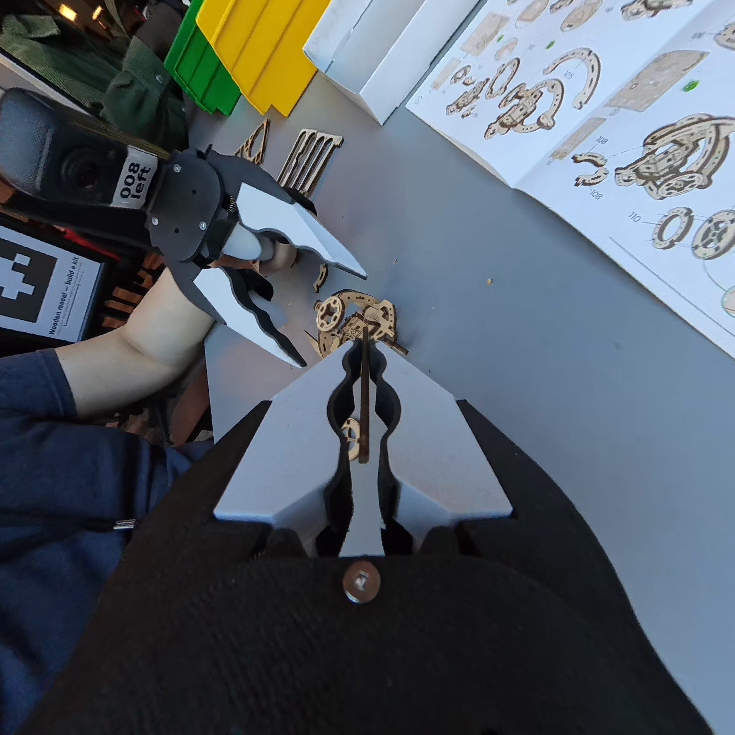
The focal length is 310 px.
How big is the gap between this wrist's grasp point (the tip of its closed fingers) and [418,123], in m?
0.218

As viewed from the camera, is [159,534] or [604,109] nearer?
[159,534]

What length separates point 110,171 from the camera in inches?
7.01

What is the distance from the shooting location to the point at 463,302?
0.624 feet

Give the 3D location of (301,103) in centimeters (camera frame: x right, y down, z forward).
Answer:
(-8.6, -34.5, 40.3)

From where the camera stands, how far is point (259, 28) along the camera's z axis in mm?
342

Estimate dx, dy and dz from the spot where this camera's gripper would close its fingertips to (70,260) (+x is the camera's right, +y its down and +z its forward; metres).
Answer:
(-0.670, -0.229, 0.544)

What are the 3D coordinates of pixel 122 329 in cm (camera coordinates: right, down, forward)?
(-32.0, -4.9, 40.4)

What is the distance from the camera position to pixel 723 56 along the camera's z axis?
0.424ft

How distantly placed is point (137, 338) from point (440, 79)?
1.394ft

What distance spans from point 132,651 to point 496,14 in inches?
14.59

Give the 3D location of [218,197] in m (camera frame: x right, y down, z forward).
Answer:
(-0.099, -0.114, 0.206)

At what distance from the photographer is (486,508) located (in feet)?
0.214

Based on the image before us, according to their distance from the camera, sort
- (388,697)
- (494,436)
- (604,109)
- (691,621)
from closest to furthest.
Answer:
(388,697), (494,436), (691,621), (604,109)

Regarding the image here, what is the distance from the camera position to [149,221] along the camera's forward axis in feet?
0.739

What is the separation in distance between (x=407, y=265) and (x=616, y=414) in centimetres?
15.4

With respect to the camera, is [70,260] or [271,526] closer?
[271,526]

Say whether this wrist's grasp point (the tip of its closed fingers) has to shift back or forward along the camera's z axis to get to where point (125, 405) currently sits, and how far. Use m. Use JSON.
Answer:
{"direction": "forward", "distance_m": 0.258}

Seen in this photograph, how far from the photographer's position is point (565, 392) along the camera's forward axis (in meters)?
0.146

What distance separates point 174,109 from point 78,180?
0.921 metres

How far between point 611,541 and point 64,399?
0.508 metres

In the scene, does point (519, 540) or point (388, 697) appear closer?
point (388, 697)

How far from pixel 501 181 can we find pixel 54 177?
9.57 inches

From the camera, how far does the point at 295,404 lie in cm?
9.4

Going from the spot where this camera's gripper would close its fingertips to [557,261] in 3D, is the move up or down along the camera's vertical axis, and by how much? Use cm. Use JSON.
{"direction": "up", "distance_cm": 4.3}

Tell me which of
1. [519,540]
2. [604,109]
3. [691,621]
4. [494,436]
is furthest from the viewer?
[604,109]

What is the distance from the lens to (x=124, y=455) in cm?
34.4
